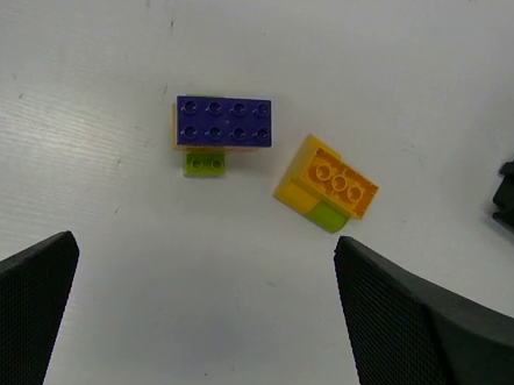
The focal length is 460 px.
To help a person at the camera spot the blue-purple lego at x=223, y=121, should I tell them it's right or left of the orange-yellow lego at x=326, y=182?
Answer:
Left
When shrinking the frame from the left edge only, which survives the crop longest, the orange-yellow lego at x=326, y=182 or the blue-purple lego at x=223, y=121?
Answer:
The orange-yellow lego
